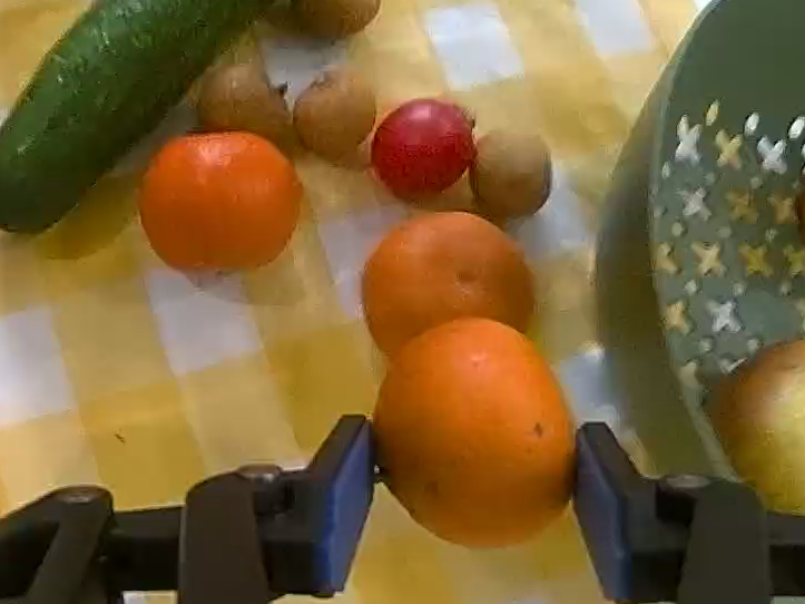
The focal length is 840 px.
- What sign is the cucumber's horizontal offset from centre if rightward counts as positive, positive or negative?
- negative
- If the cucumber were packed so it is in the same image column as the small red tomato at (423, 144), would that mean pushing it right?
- yes
